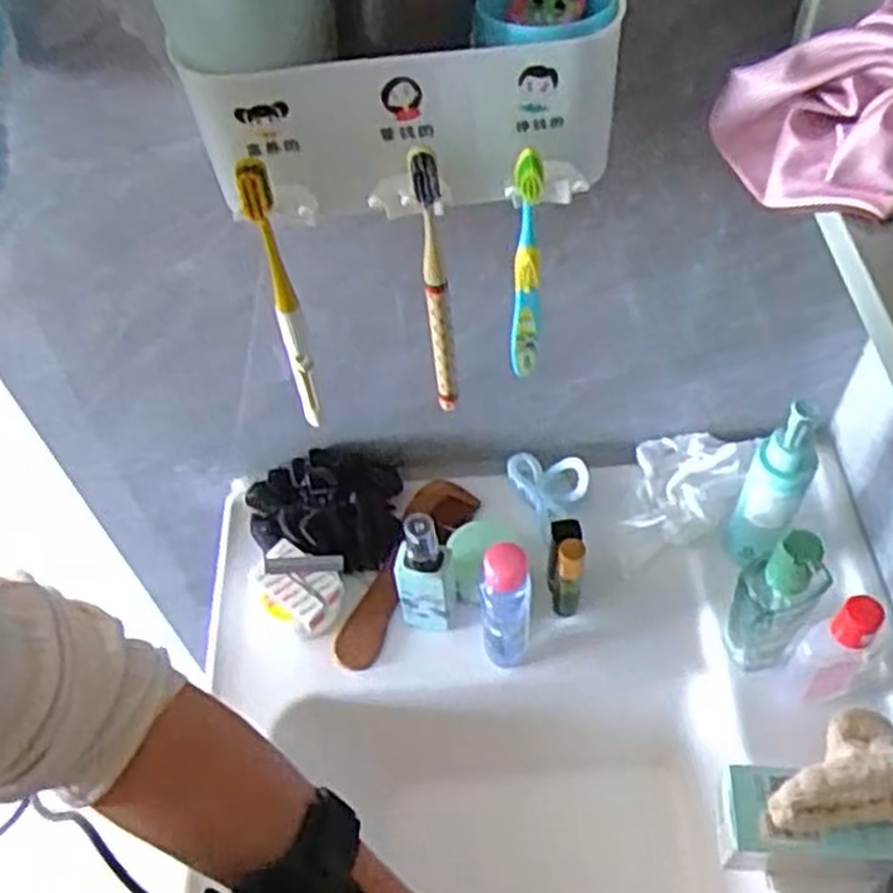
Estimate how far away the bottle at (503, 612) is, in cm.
60.3
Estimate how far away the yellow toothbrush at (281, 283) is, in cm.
46.7
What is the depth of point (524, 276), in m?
0.452
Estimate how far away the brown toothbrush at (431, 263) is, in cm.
46.5
